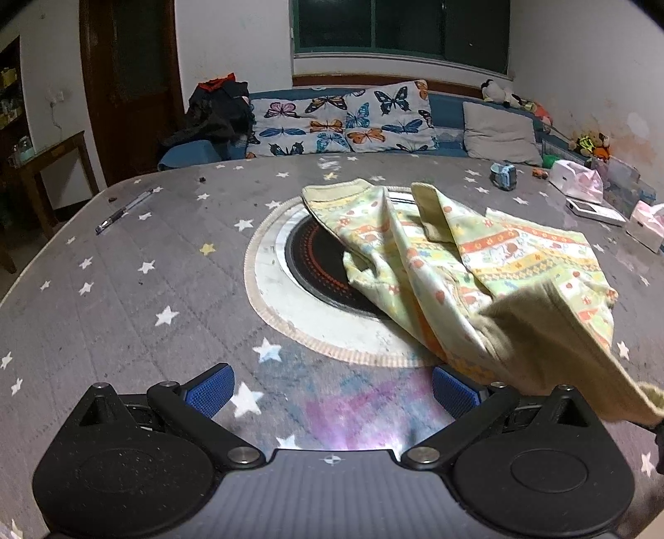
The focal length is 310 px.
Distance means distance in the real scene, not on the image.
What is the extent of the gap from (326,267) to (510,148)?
79.84 inches

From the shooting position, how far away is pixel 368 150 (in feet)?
5.381

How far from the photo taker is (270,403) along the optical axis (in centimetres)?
18.7

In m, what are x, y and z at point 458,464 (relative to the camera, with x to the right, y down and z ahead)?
(0.026, 0.036, 0.054)

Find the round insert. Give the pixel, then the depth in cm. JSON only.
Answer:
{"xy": [291, 290], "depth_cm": 27.2}

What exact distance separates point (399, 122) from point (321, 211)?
1637mm

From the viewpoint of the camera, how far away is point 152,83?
1.552 metres

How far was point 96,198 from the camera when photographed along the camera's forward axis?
50.0cm

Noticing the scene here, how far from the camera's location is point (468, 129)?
67.88 inches

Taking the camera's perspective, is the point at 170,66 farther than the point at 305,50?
No

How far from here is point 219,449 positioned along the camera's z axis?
0.061m

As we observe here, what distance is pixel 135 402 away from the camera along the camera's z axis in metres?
0.082

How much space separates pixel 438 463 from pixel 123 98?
266.9 centimetres

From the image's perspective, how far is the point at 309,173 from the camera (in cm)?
48.9

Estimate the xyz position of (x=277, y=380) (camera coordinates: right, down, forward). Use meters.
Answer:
(-0.038, 0.060, 0.201)

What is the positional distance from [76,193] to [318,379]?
2966 mm

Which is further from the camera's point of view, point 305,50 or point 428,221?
point 305,50

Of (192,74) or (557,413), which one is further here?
(192,74)
